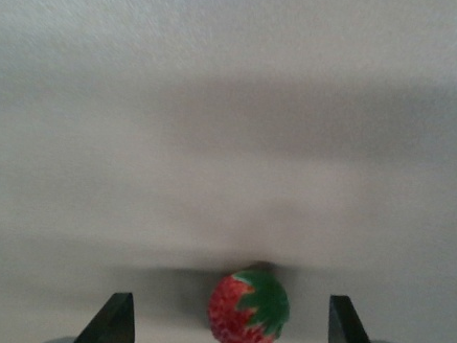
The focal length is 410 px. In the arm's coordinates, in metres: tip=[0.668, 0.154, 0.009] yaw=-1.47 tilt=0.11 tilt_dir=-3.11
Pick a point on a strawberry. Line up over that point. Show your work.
Strawberry: pixel (248, 312)
Where the gripper would land: (234, 308)
Gap right in the image ≈ 0.007 m
Gap up in the image ≈ 0.007 m
Image right, in the arm's axes = (cos(yaw), sin(yaw)) = (cos(-1.47), sin(-1.47)) = (0.101, -0.995)
Image up, in the arm's axes = (-sin(yaw), cos(yaw)) = (0.995, 0.101)
Move = gap right × image right + gap up × image up = 0.007 × (0.101, -0.995) + 0.007 × (0.995, 0.101) = (0.008, -0.006) m
Goal = tip + move = (0.668, 0.154) + (0.008, -0.006) = (0.676, 0.148) m
Length of the move = √(0.008² + (-0.006)²) = 0.010 m
Lined up before moving (within 0.02 m)? 0.010 < 0.02, so yes
